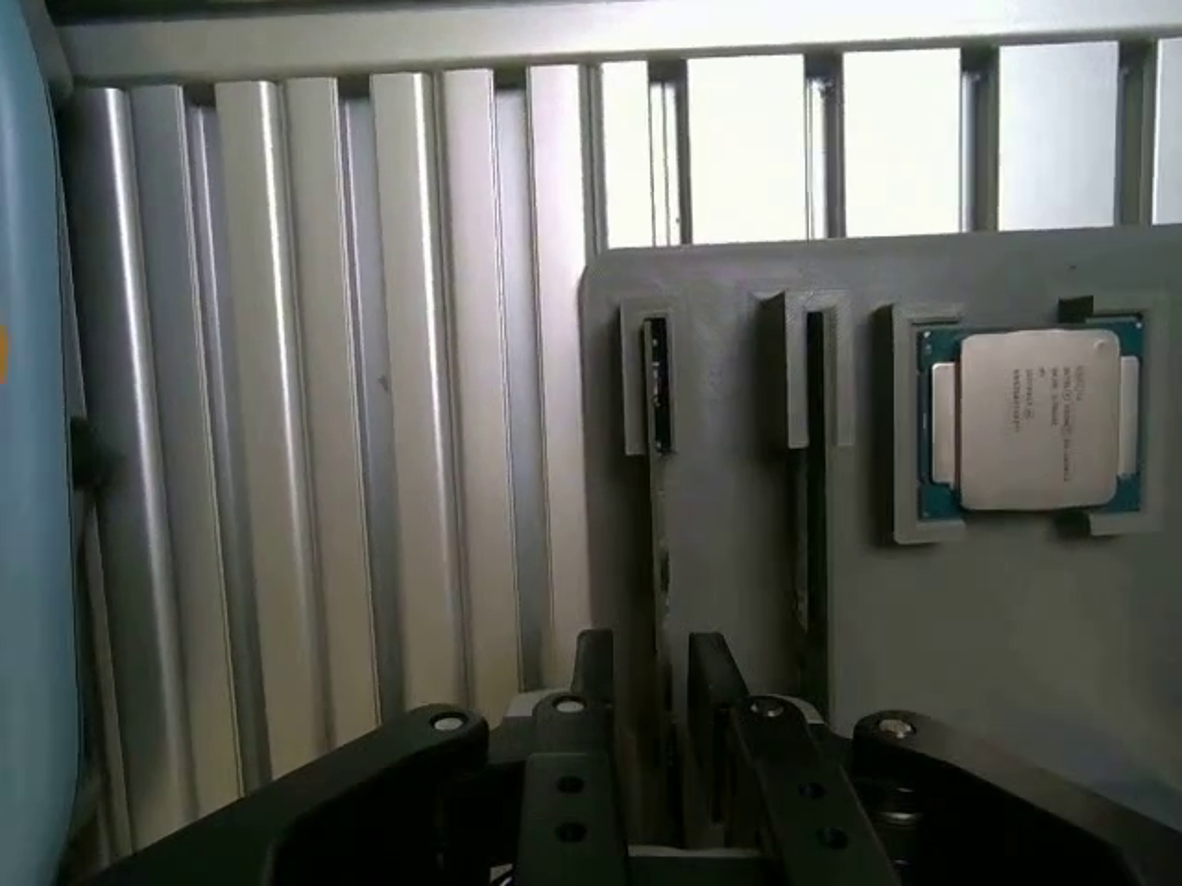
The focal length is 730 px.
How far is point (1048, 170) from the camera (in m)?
0.186
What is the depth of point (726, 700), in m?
0.119
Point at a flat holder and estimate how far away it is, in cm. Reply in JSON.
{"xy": [741, 554], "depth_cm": 18.7}
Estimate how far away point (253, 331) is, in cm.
19.4
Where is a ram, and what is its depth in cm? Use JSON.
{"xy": [656, 388], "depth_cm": 16.4}
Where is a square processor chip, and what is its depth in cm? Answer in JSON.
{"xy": [1037, 414], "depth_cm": 16.9}
